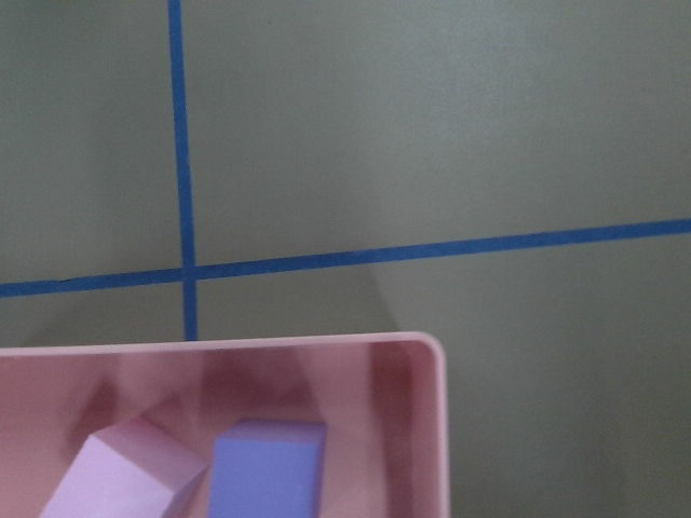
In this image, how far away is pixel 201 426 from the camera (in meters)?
0.349

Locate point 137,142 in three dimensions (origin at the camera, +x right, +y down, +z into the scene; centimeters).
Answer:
(-15.8, -8.8, 38.3)

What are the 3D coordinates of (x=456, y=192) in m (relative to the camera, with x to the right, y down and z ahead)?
(0.081, -0.048, 0.362)

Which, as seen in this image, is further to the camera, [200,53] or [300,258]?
[200,53]

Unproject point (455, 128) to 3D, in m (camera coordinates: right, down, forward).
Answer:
(0.082, -0.095, 0.368)

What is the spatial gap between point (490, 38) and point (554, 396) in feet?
0.865

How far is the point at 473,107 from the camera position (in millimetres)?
369

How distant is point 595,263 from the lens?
13.80 inches

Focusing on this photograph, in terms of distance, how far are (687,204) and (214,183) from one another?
34.0 cm

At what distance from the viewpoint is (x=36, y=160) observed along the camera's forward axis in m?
0.386

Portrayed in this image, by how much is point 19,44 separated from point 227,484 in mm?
375

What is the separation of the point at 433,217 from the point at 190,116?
0.200m

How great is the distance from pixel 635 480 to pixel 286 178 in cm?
31.8

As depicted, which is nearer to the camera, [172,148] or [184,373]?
[184,373]

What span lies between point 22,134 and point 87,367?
0.191 m

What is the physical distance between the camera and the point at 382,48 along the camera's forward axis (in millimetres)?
378

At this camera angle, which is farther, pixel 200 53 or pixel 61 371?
pixel 200 53

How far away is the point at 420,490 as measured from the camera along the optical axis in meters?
0.330

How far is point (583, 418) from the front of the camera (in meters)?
0.340

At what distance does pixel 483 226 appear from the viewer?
0.358 m

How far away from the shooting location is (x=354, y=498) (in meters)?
0.339
